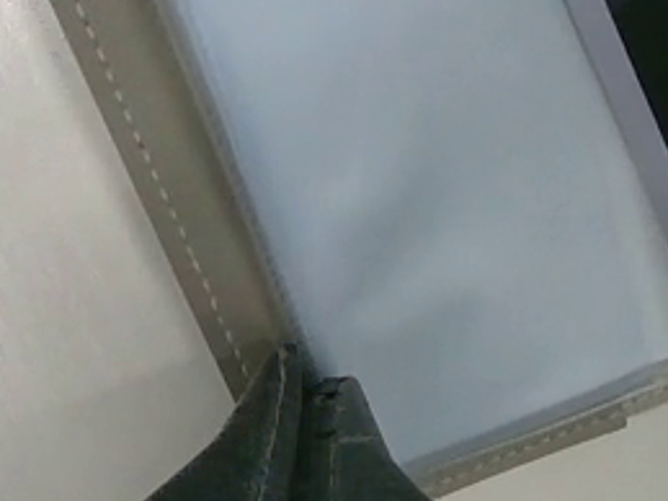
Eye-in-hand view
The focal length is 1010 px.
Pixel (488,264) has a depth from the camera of 15 cm.
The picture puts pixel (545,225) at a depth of 15 cm.
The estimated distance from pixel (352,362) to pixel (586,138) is 5 cm.
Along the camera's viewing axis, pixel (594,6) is 13 cm out.
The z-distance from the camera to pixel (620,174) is 15 cm.
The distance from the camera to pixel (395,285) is 15 cm.
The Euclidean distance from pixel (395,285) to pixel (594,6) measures 5 cm.
